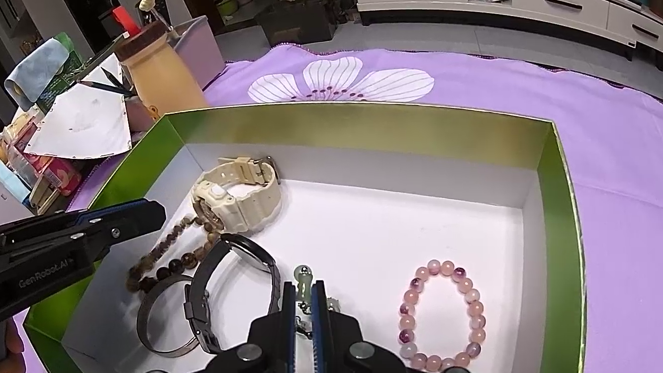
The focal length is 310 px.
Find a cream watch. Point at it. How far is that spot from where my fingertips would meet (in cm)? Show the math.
Where the fingertips would meet: at (307, 297), depth: about 12.9 cm
Cream watch: at (232, 213), depth: about 19.9 cm
Forward = object depth - fingertip depth = 19.9 - 12.9 = 7.0 cm
Right of the fingertips: about -4.8 cm
Down from the fingertips: about -3.6 cm
Total distance = sqrt(forward^2 + right^2 + down^2) = sqrt(7.0^2 + (-4.8)^2 + (-3.6)^2) = 9.2 cm
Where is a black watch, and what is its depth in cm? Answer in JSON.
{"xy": [196, 308], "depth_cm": 17.2}
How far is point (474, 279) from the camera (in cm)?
15.4
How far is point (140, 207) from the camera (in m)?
0.168
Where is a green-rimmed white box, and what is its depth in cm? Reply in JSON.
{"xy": [389, 188], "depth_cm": 20.5}
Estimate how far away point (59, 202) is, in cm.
37.6
